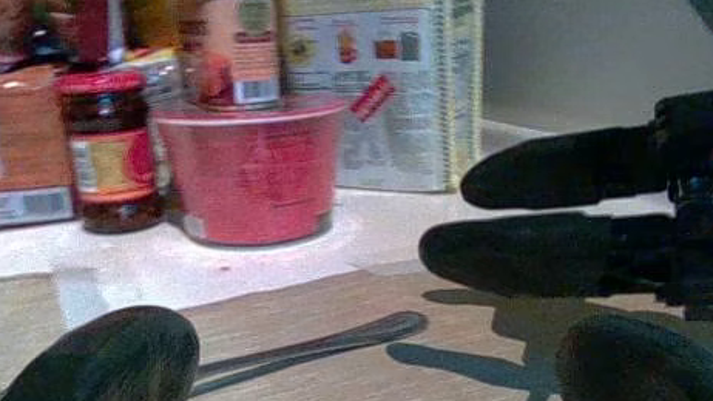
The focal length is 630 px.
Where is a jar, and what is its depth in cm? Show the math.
Position in the image: (105, 107)
Endpoints: (99, 73), (120, 231)
Span in pixels = √((120 − 99)² + (231 − 73)²) = 159 px
Real span ≈ 10.4 cm
Depth = focal length × real span ÷ span in pixels = 630 × 10.4 ÷ 159 = 41.2 cm
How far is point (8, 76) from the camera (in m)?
0.421
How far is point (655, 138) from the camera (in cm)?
21.0
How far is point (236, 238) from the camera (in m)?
0.388
